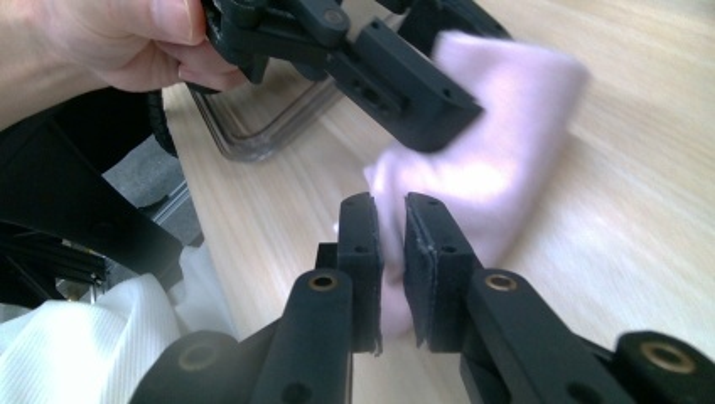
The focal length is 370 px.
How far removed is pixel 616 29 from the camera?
13.3 centimetres

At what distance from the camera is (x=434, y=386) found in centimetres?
10.9

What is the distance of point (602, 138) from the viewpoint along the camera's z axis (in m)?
0.118

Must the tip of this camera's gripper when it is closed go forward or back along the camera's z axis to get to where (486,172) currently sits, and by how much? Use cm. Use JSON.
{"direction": "back", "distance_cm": 1.8}

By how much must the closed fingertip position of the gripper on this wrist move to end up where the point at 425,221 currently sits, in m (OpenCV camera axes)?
(0.006, -0.002, -0.033)

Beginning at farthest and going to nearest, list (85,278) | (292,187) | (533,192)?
(85,278)
(292,187)
(533,192)

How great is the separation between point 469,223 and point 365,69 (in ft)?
0.158

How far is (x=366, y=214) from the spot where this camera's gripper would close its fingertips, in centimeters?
2.6

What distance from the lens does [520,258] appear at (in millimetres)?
111

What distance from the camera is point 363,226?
0.082 metres

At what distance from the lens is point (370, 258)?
7.0 cm

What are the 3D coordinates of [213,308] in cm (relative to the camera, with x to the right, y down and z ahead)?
(-10.4, 7.8, 26.4)

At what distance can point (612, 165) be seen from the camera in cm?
11.3

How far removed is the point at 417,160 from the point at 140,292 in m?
0.258

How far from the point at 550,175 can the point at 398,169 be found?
57 mm

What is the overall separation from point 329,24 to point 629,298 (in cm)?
10.8

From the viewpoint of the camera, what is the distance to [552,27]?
0.146 meters

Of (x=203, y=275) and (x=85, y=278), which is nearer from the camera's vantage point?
(x=203, y=275)

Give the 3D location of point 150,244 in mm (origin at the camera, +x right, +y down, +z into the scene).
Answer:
(-238, 51, 422)

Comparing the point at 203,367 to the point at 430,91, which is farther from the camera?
the point at 430,91

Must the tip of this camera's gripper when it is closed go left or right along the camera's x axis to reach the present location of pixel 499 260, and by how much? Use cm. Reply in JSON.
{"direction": "right", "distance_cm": 3.3}

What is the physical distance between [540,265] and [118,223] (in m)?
0.421

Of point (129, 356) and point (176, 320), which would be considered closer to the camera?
point (129, 356)

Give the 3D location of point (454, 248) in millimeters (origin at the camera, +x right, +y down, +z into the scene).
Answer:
(19, 9, 69)

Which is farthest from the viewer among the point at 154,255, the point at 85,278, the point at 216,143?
the point at 85,278

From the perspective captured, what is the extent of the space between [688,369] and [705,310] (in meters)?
0.060

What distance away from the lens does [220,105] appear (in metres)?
0.228
